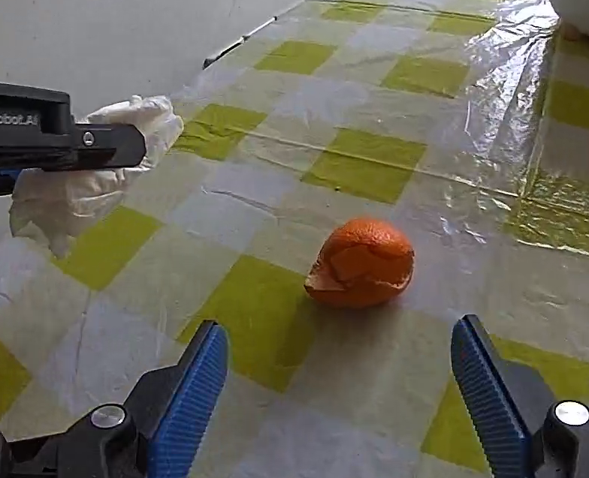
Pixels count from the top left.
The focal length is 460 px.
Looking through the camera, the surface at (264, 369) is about 18.4 centimeters away.
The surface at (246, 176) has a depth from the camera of 27.1 centimeters.
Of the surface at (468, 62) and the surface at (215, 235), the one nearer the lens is the surface at (215, 235).
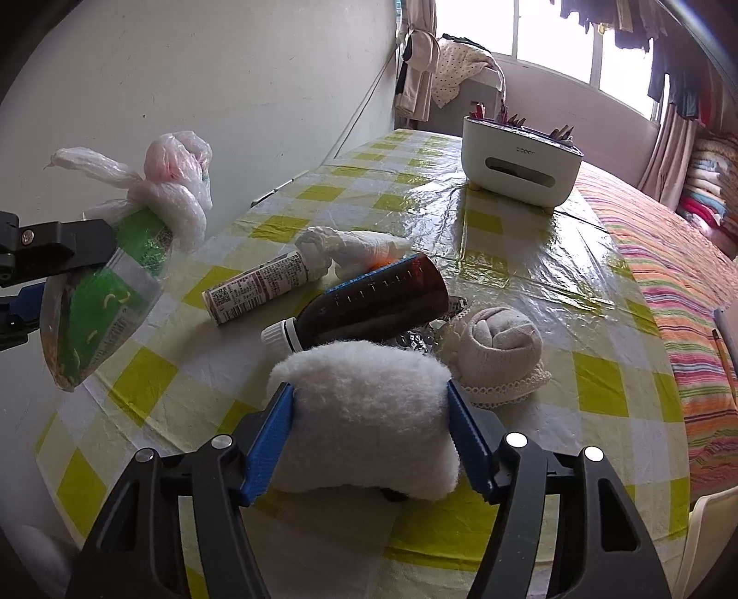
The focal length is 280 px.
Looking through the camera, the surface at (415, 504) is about 12.0 centimeters away.
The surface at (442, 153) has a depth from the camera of 59.5 centimeters.
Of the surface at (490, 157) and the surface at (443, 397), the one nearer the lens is the surface at (443, 397).
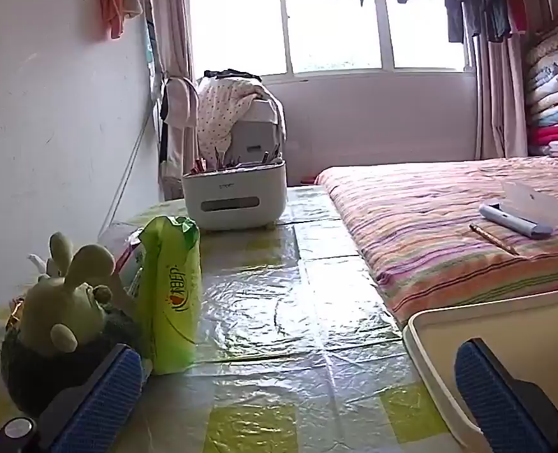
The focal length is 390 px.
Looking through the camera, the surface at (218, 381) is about 29.8 centimeters away.
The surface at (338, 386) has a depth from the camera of 27.4 centimeters.
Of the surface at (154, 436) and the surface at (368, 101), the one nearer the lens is the surface at (154, 436).
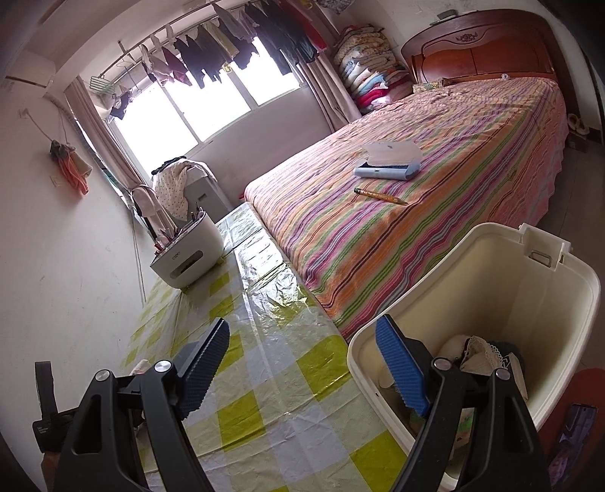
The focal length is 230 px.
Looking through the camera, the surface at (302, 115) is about 250.4 centimeters away.
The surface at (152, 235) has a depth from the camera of 152.4 centimeters.
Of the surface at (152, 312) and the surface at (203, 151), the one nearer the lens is the surface at (152, 312).
